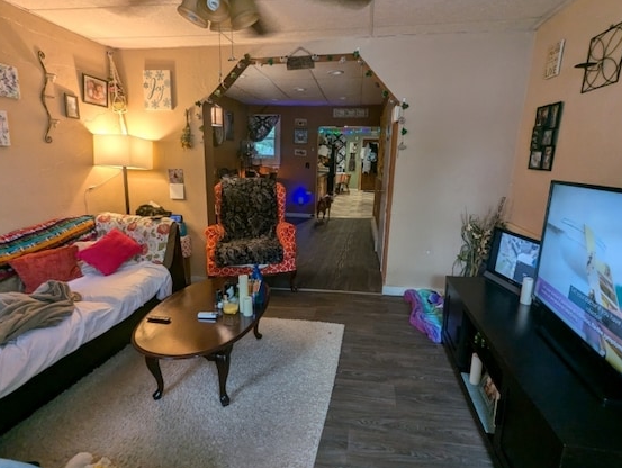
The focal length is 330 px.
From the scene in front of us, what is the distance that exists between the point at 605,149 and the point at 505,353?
1247mm

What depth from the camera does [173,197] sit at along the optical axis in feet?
11.4

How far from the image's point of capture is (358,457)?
1.54m

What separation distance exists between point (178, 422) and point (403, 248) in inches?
93.3

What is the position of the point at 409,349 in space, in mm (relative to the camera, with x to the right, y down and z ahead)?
(718, 837, 2416)

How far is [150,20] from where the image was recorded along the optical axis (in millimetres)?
2541

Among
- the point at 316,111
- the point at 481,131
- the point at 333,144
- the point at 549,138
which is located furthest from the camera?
the point at 333,144

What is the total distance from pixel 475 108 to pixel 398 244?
1373mm

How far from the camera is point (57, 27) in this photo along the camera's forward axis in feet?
8.74

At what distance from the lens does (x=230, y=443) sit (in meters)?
1.59

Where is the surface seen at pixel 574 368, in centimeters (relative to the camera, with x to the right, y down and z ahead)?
(108, 55, 138)

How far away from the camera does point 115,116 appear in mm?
3285

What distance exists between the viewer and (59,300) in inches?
74.5

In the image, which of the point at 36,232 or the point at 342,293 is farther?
the point at 342,293

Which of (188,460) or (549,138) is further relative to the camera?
(549,138)

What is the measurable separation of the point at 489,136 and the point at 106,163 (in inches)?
135

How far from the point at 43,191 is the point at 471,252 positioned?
358 cm

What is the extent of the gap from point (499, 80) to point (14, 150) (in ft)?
12.6

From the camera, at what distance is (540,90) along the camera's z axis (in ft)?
8.36

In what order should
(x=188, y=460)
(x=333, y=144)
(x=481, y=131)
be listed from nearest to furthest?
(x=188, y=460), (x=481, y=131), (x=333, y=144)

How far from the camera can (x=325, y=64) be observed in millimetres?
3795

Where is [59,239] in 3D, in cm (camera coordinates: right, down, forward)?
(-194, 4, 253)

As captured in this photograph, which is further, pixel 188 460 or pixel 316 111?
pixel 316 111
